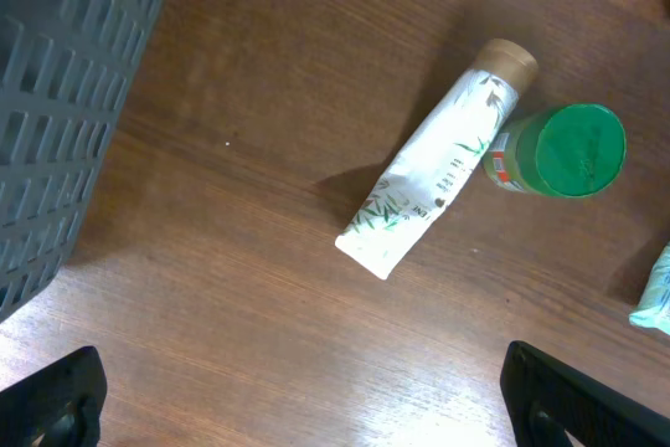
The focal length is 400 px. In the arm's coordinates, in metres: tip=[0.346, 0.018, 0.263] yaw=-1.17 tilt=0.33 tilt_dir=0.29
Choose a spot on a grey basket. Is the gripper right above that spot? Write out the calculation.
Grey basket: at (22, 63)
Spot straight below the gripper: (294, 223)
Offset right in the image ≈ -0.121 m
Offset up in the image ≈ 0.093 m
Image right, in the arm's axes = (cos(yaw), sin(yaw)) = (cos(-1.17), sin(-1.17)) = (0.390, -0.921)
Image up, in the arm's axes = (-sin(yaw), cos(yaw)) = (0.921, 0.390)
Move = offset right × image right + offset up × image up = -0.121 × (0.390, -0.921) + 0.093 × (0.921, 0.390) = (0.038, 0.148) m
New position = tip + move = (0.346, 0.018) + (0.038, 0.148) = (0.384, 0.166) m
Distance to move = √(0.038² + 0.148²) = 0.153 m
Lined up (within 0.02 m)? 0.153 ≥ 0.02, so no
